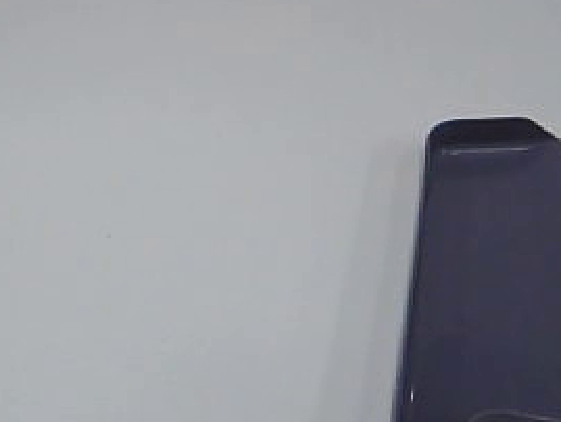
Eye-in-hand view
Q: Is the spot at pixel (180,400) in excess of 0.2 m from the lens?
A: yes
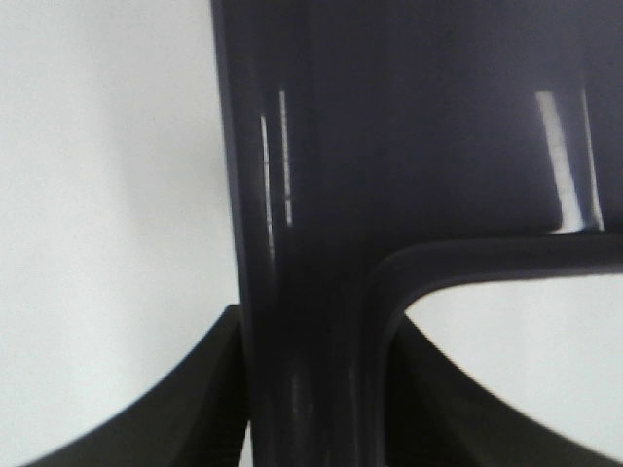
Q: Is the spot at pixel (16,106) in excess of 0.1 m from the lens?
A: yes
